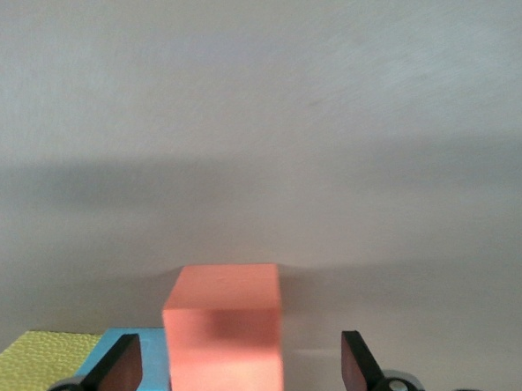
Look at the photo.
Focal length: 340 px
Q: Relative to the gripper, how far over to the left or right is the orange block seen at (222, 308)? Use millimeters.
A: 11 left
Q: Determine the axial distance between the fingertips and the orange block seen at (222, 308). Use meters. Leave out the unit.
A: 0.018
